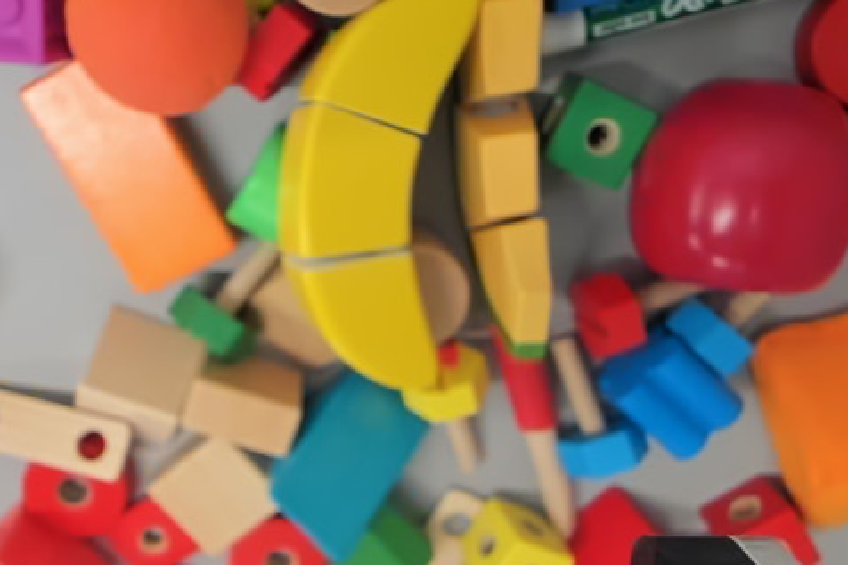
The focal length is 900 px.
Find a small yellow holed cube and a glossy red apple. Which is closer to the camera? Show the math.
Small yellow holed cube: pixel (517, 551), depth ≈ 38.5 cm
Glossy red apple: pixel (747, 184), depth ≈ 30.3 cm
Compare the depths: 30.3 < 38.5
Closer to the camera: glossy red apple
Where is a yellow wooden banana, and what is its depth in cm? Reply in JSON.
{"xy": [373, 184], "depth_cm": 30.3}
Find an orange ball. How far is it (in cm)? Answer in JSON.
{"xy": [155, 18], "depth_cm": 28.2}
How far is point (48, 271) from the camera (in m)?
0.385
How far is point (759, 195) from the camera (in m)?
0.302
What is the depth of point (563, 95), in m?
0.341
